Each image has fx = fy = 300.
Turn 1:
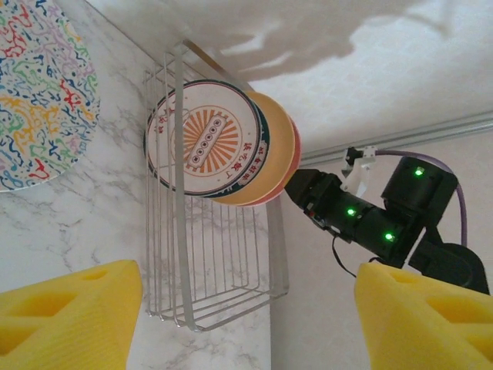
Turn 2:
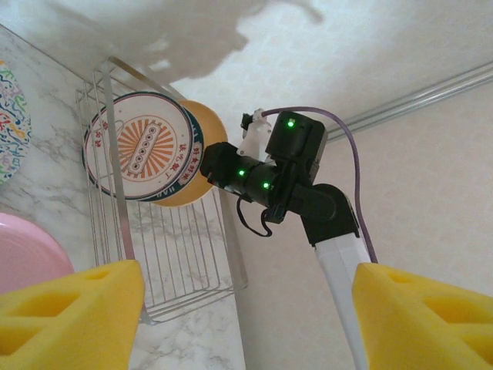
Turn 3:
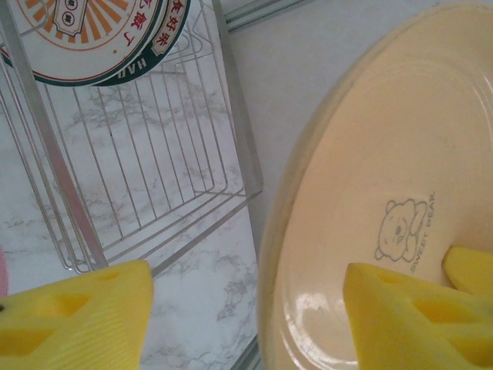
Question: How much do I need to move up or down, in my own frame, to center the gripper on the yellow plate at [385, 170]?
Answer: up by 1.1 cm

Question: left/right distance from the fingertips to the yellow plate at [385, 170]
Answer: right by 6.2 cm

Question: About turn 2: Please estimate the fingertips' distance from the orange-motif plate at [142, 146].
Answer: about 42.8 cm

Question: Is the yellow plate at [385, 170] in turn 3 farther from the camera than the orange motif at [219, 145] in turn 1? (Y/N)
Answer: N

